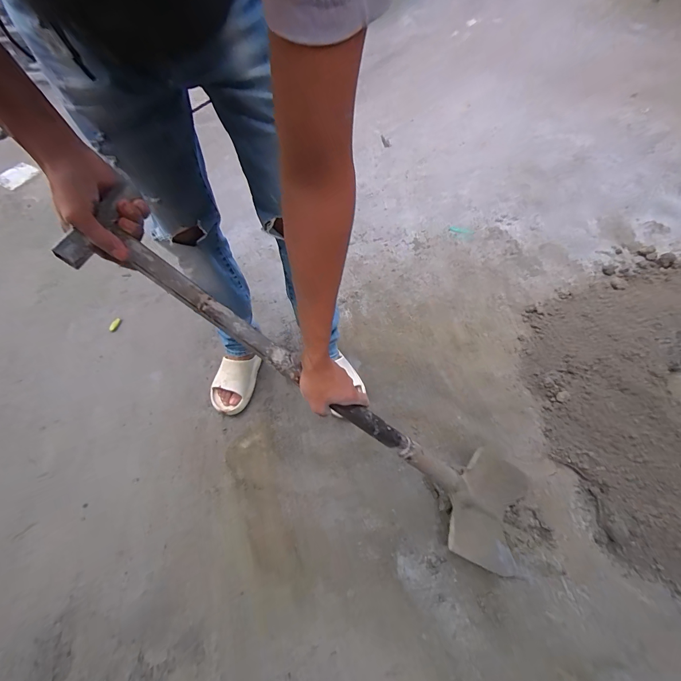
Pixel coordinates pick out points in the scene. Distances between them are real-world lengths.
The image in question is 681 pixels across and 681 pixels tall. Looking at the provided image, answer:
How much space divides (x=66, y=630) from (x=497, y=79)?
2.931 metres

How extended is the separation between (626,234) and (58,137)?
158.6 cm

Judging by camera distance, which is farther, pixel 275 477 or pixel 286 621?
pixel 275 477

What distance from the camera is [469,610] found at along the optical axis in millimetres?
685

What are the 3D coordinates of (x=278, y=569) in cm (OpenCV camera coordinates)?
(-13.7, 50.9, 74.6)

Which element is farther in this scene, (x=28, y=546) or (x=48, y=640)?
(x=28, y=546)

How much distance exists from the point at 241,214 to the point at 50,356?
830mm

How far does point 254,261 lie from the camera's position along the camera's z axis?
122.3cm

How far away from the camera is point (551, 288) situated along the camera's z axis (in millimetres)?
1092

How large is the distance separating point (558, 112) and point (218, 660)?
2.512 m

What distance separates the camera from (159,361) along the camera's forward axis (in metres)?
1.082

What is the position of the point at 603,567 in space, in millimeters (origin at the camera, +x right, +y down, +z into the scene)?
(560, 483, 713)

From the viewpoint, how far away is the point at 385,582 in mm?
717

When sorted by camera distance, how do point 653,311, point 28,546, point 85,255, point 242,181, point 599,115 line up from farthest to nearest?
point 599,115 → point 242,181 → point 653,311 → point 28,546 → point 85,255

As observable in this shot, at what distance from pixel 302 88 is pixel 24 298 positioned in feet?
4.909

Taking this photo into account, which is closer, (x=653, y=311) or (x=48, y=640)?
(x=48, y=640)

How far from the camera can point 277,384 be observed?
0.961 metres

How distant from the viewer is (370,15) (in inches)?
8.51

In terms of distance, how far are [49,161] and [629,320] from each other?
1.243m

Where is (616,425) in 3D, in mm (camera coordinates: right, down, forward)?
(655, 201, 796)

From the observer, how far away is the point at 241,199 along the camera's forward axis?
1394 mm

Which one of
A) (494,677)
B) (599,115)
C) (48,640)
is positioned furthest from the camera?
(599,115)

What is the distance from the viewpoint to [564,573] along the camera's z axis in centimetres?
70.9
